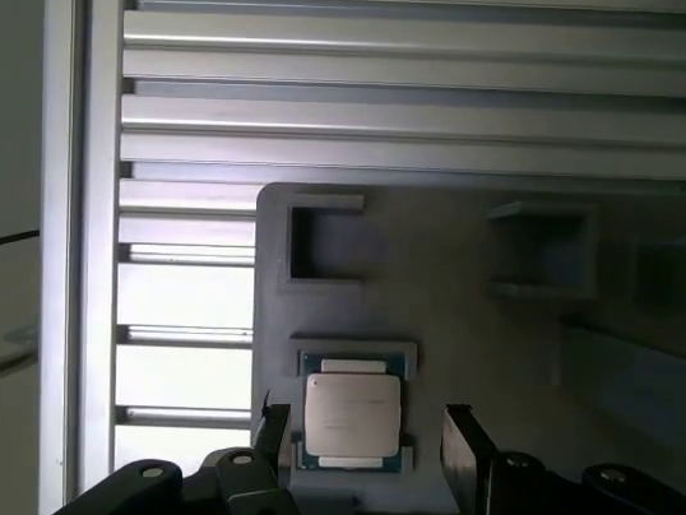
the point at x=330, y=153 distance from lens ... 242 mm.
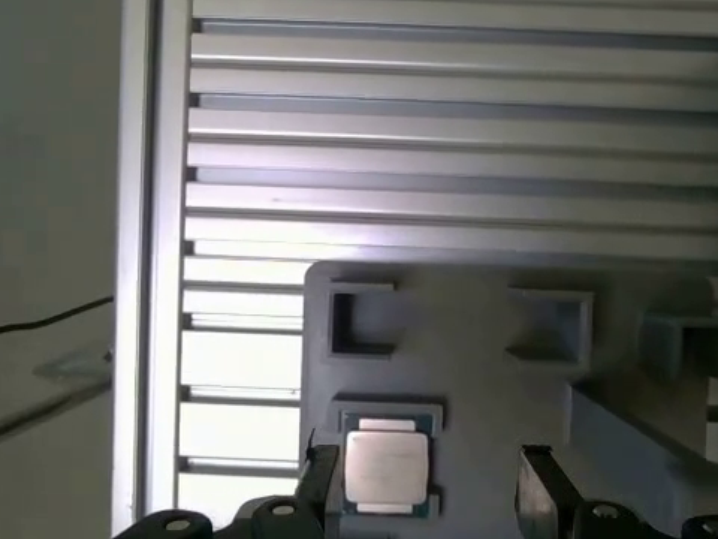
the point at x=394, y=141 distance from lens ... 320 mm.
